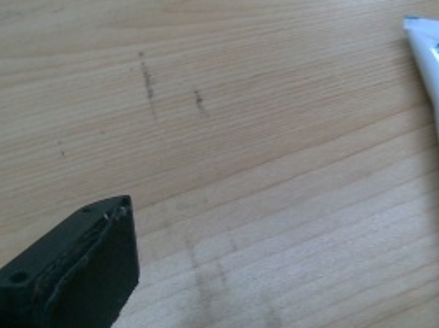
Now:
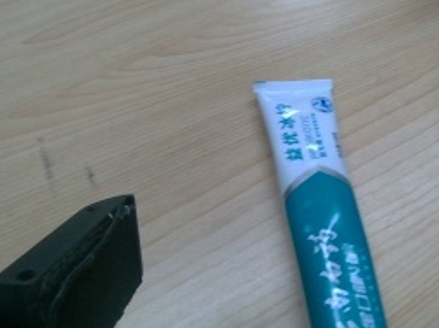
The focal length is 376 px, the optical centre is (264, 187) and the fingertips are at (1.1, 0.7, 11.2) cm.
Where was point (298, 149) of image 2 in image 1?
out of view
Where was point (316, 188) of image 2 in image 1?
out of view
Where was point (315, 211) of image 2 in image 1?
out of view
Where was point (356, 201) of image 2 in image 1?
out of view
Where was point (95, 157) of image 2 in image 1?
[205, 81]
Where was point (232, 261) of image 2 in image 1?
[371, 222]
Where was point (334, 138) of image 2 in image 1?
out of view
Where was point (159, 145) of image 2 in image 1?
[283, 77]
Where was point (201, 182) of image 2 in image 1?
[333, 124]
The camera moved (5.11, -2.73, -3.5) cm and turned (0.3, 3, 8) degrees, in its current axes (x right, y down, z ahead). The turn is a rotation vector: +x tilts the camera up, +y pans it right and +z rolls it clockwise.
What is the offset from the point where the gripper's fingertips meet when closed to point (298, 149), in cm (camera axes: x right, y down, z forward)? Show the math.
In image 1: out of view, so can't triangulate
Estimated depth ≈ 18.8 cm
Right of the camera = (x - centre x) * depth / focal length = (298 - 264) * 18.8 / 376 = 1.7 cm
Down from the camera = (y - centre y) * depth / focal length = (149 - 187) * 18.8 / 376 = -1.9 cm
From the fingertips = (right, down, depth) - fingertips = (1.7, -1.9, 18.8) - (1.1, 0.7, 11.2) = (0.6, -2.6, 7.6) cm
Between the fingers? no
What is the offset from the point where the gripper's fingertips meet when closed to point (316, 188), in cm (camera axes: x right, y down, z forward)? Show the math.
In image 1: out of view, so can't triangulate
Estimated depth ≈ 17.6 cm
Right of the camera = (x - centre x) * depth / focal length = (316 - 264) * 17.6 / 376 = 2.4 cm
Down from the camera = (y - centre y) * depth / focal length = (188 - 187) * 17.6 / 376 = 0.0 cm
From the fingertips = (right, down, depth) - fingertips = (2.4, 0.0, 17.6) - (1.1, 0.7, 11.2) = (1.3, -0.7, 6.4) cm
Between the fingers? no
